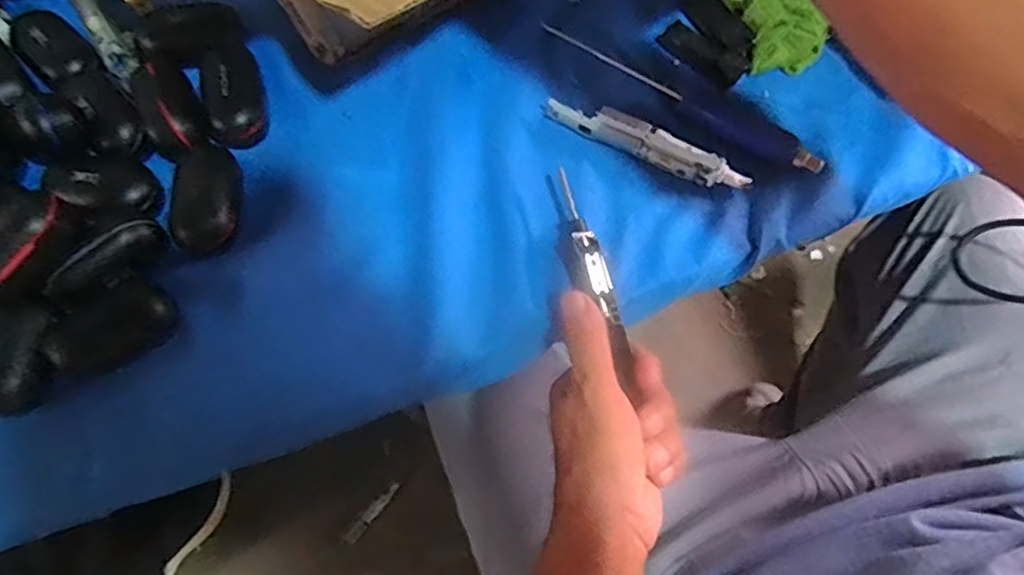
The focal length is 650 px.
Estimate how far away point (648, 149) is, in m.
0.391
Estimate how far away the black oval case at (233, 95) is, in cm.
40.7
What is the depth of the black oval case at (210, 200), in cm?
38.3
